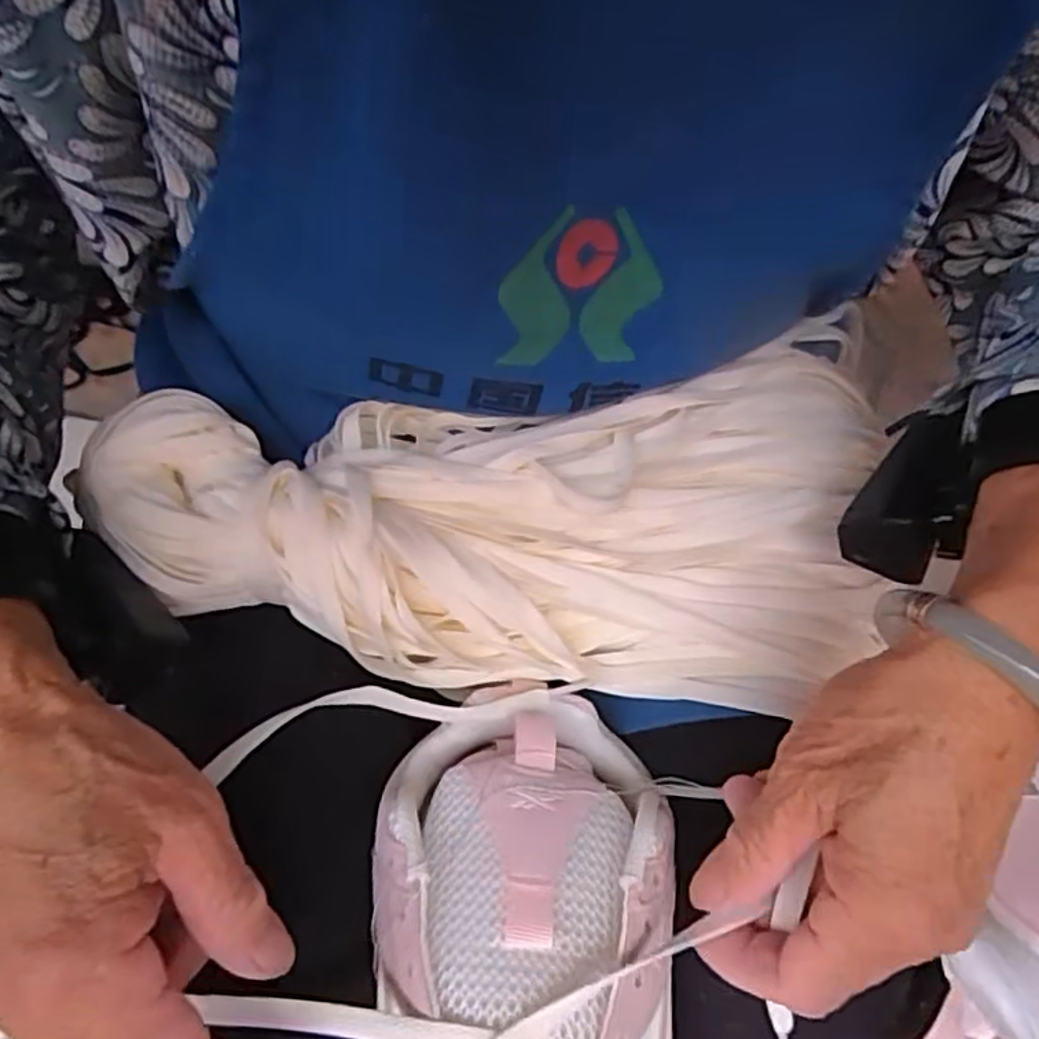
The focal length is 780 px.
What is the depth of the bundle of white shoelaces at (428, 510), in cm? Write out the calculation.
Edges: (81, 516), (878, 419)
Physical span ≈ 35.4 cm
Span in the image = sqrt((878 - 81)^2 + (516 - 419)^2) = 803 px
Depth = focal length * physical span / span in the image = 780 * 35.4 / 803 = 34.4 cm
